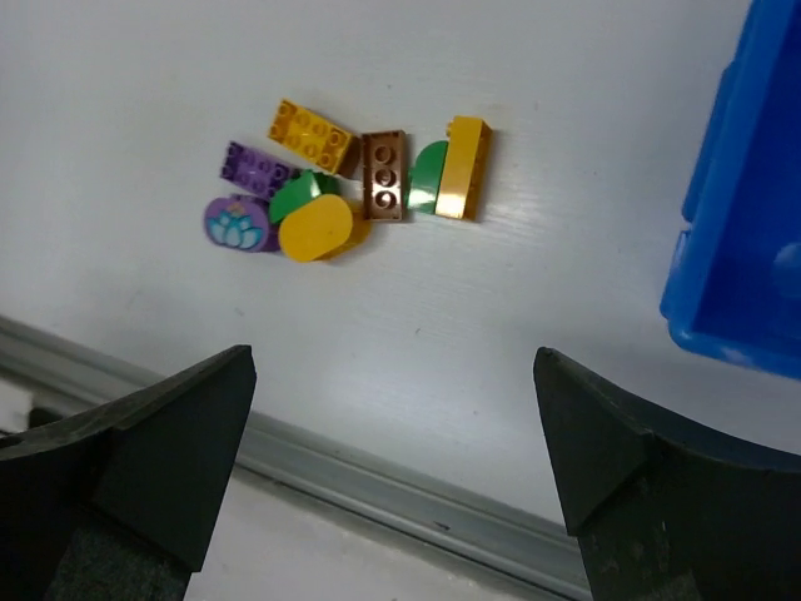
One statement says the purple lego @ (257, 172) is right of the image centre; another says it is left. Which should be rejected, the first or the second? the first
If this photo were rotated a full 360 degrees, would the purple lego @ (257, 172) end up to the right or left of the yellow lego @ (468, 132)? left
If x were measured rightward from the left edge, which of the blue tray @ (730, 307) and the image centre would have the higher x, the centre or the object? the object
